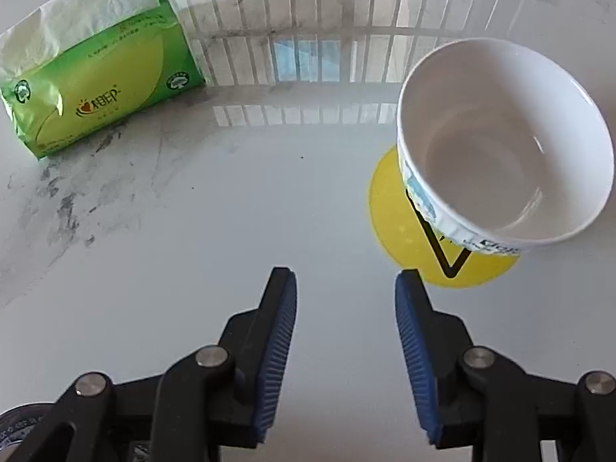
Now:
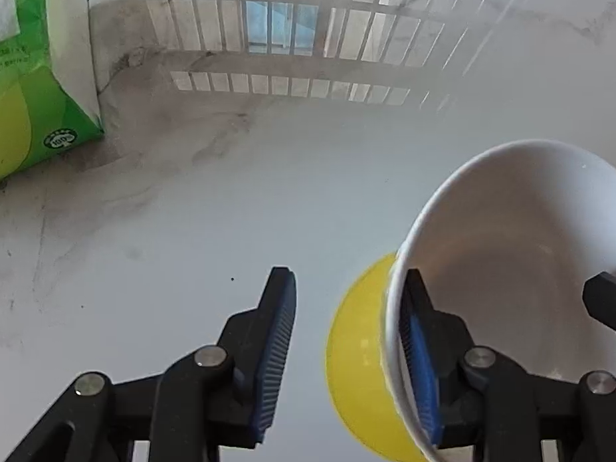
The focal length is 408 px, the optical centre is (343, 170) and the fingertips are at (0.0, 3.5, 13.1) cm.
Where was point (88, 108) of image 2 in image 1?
[197, 62]
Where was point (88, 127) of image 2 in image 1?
[196, 75]
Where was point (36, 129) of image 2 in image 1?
[165, 69]
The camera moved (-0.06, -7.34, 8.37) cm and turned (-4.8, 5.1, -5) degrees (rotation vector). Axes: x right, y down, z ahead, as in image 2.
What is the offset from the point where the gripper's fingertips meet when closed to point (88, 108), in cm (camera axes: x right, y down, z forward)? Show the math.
Match in image 1: (197, 62)
Lens distortion: noticeable, but triangulation still works here
Corrected for the turn = (197, 62) rotated by (4.8, -5.1, 5) degrees = (162, 5)
Disparity in y = 5 - 108 = -103 px
Pixels from centre = 5 - 170 = -165 px
Depth = (focal length * move down - pixels from centre * move ahead) / disparity = (408 * (-7.34) - (-165) * 8.37) / (-103) = (-2994.72 - (-1381.05)) / (-103) = -1613.67 / (-103) = 15.7 cm
Right of the camera ≈ -11.6 cm
Down from the camera ≈ -2.8 cm
From the fingertips = (right, down, depth) - fingertips = (-11.6, -2.8, 15.7) - (0.0, 3.5, 13.1) = (-11.6, -6.3, 2.6) cm
Is that point where the fingertips would close? no
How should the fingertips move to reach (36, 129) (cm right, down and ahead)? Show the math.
Match in image 1: (165, 69)
Lens distortion: too large to triangulate
Estimated depth ≈ 12.7 cm
Right of the camera ≈ -12.1 cm
Down from the camera ≈ -1.6 cm
From the fingertips = (right, down, depth) - fingertips = (-12.1, -1.6, 12.7) - (0.0, 3.5, 13.1) = (-12.1, -5.1, -0.4) cm
Is that point where the fingertips would close? no
